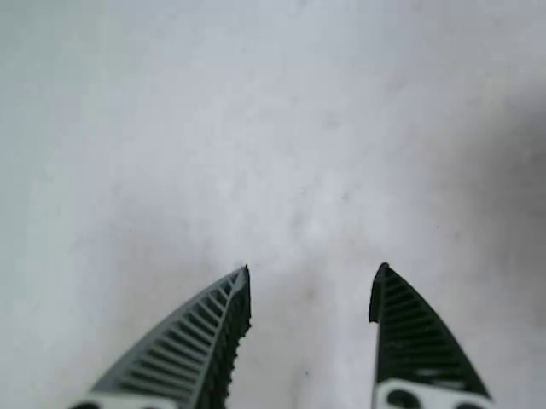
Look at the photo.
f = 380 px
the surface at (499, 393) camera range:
0.134 m
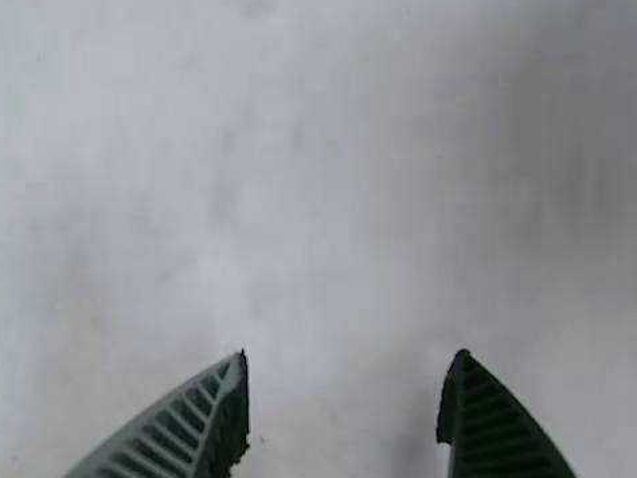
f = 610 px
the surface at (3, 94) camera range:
0.202 m
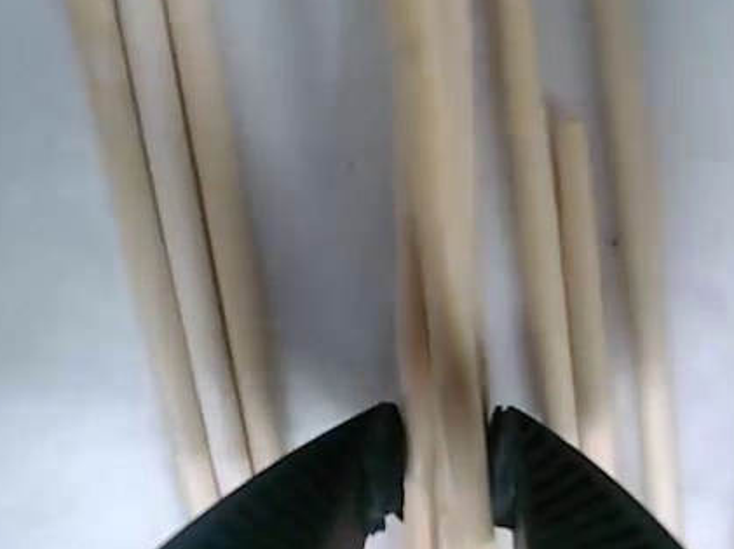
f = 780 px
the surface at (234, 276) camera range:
0.132 m
